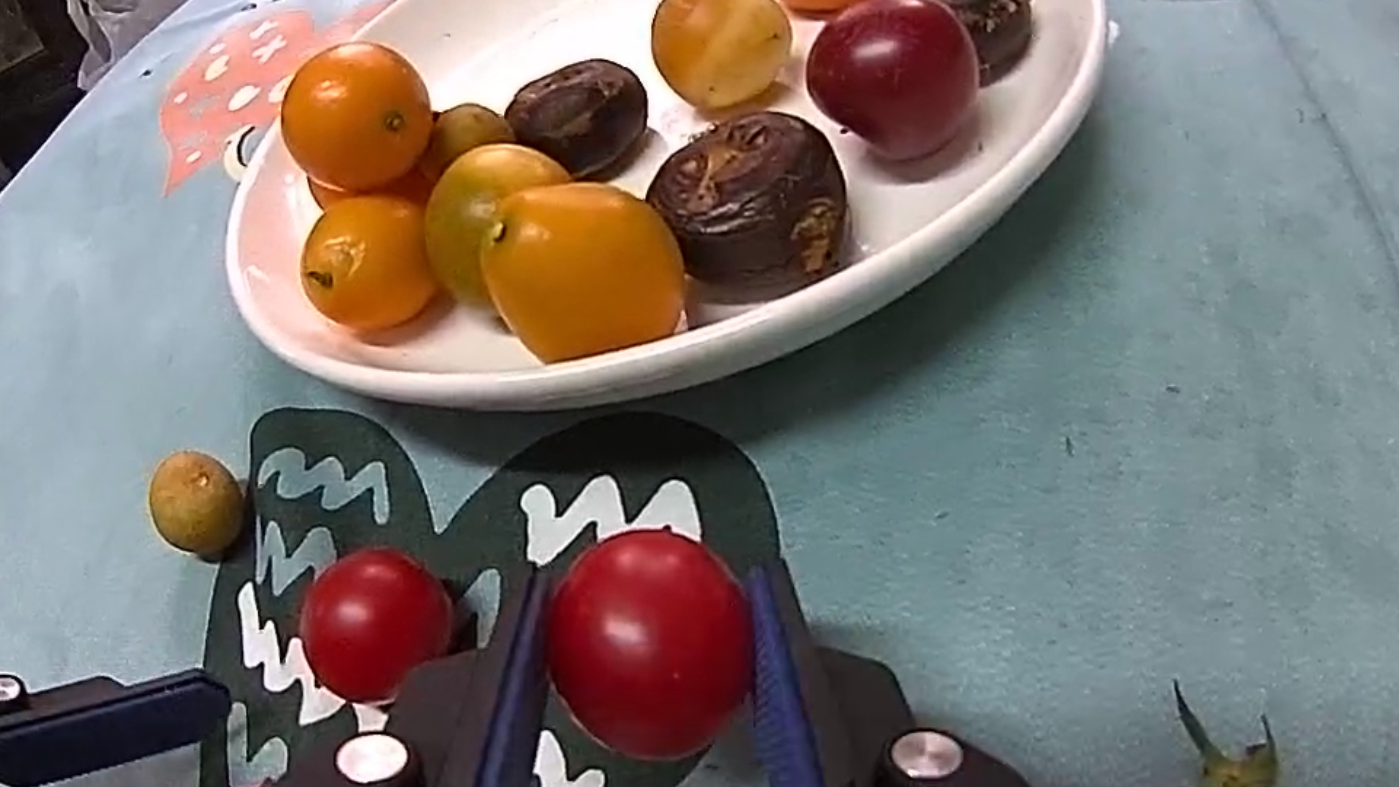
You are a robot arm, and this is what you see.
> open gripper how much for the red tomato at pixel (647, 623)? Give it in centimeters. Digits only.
2.9
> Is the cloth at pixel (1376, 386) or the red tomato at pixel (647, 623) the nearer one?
red tomato
